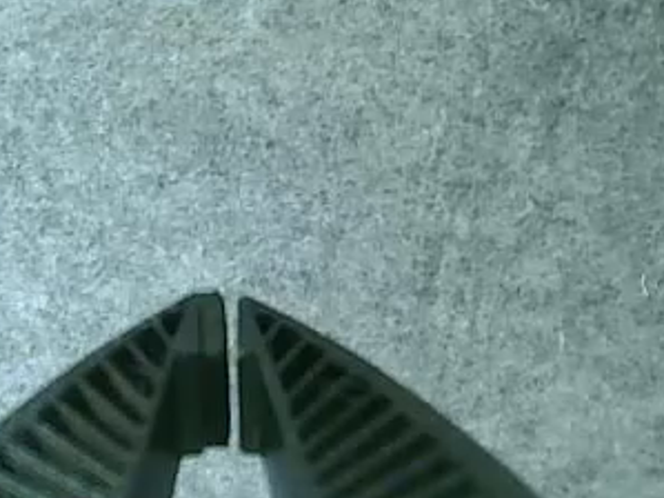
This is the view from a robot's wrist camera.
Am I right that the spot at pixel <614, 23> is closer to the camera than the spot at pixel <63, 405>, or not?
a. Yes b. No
b
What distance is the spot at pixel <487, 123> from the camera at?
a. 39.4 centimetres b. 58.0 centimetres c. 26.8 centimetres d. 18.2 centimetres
c
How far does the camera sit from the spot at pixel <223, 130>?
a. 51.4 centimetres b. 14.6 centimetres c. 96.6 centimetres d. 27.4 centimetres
d
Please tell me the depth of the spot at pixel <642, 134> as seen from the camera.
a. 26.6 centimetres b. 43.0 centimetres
a
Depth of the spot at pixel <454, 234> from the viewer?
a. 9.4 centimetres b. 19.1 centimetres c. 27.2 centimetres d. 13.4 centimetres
c
